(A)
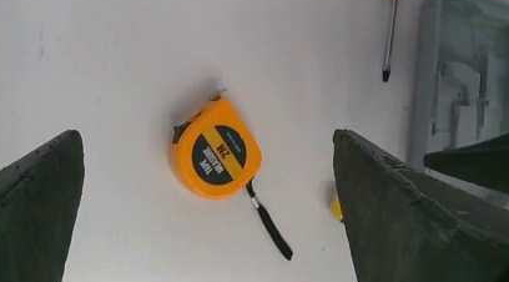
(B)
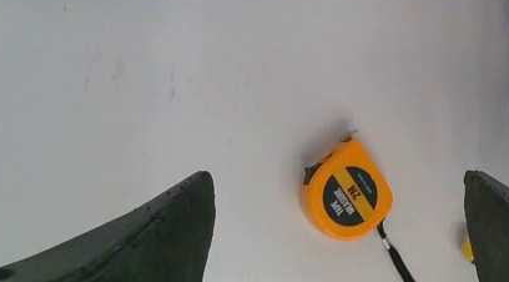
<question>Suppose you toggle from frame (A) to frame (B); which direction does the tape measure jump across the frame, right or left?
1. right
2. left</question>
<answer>1</answer>
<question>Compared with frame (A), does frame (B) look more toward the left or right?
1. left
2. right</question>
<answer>1</answer>
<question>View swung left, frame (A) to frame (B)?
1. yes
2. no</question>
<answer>1</answer>
